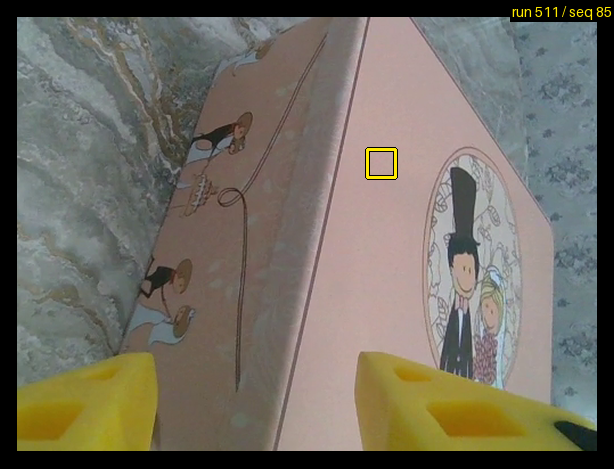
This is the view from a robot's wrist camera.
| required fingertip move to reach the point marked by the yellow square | Right: 4.1 cm / up: 2.2 cm / forward: 7.2 cm |
